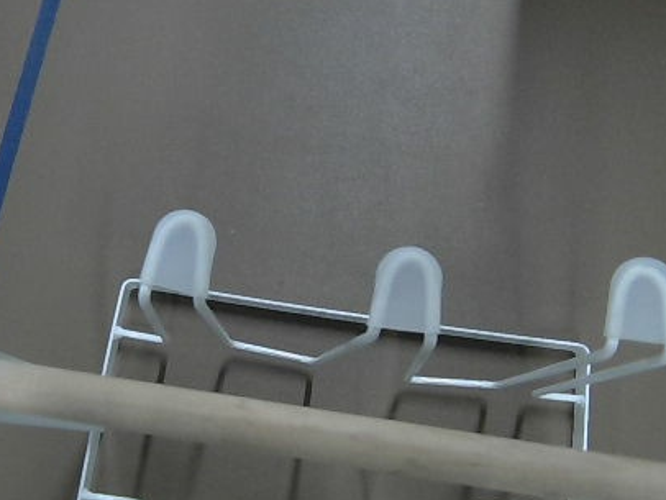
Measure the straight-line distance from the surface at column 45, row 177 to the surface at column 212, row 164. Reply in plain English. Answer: About 8.8 cm, straight-line.
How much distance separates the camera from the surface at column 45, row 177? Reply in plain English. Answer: The camera is 39.1 cm from the surface at column 45, row 177.
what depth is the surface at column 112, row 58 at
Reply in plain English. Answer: 41.2 cm from the camera.
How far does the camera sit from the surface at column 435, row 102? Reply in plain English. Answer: I'd say 41.5 cm.
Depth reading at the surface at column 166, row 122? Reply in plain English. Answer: Somewhere near 40.3 cm.
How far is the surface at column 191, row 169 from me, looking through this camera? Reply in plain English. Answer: The surface at column 191, row 169 sits about 39.7 cm away.
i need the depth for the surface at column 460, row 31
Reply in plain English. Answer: Looks like 42.7 cm.
